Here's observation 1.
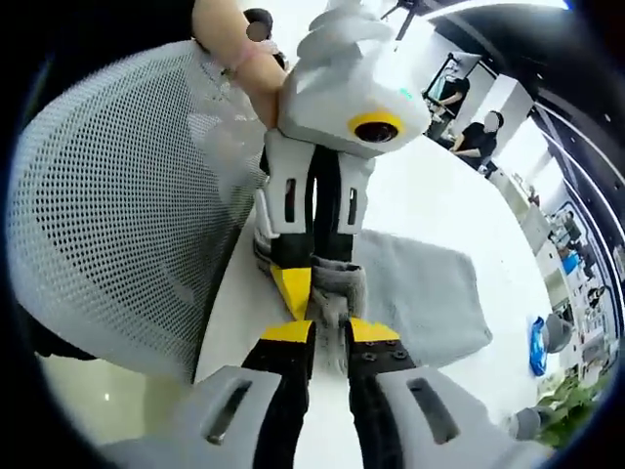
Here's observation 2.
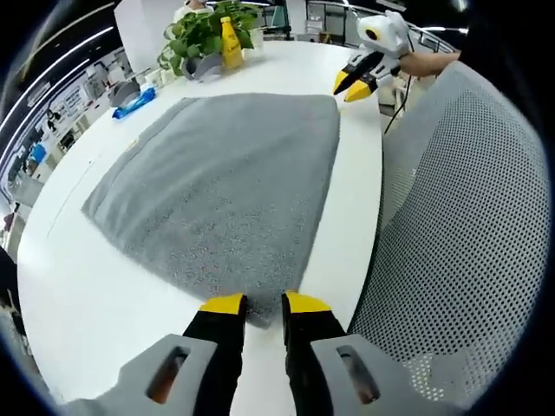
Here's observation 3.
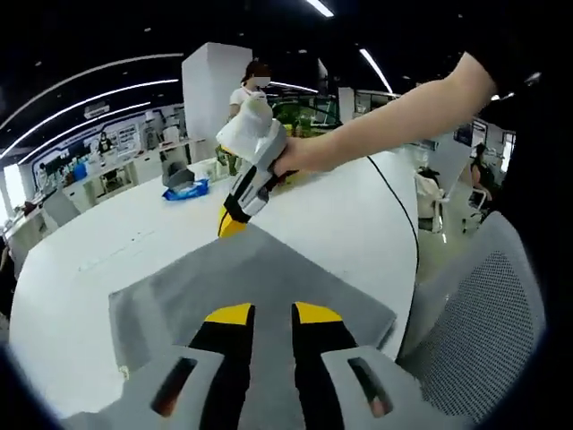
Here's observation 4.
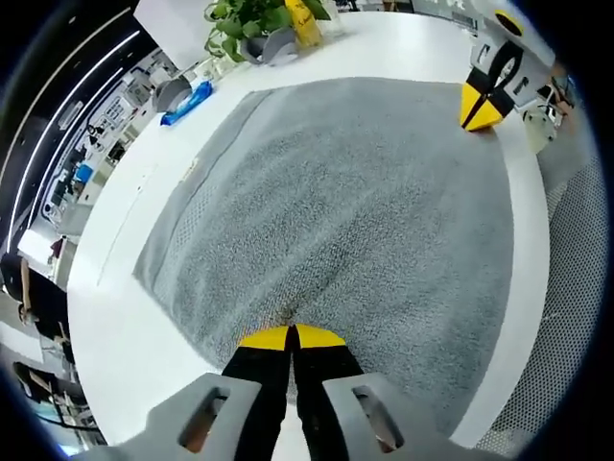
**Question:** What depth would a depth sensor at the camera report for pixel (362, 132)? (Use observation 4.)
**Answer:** 166 mm

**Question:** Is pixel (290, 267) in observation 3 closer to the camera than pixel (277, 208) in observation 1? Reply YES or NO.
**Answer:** NO

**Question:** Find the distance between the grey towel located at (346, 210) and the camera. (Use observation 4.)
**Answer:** 138 mm

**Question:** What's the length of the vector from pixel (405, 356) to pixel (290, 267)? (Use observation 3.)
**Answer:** 241 mm

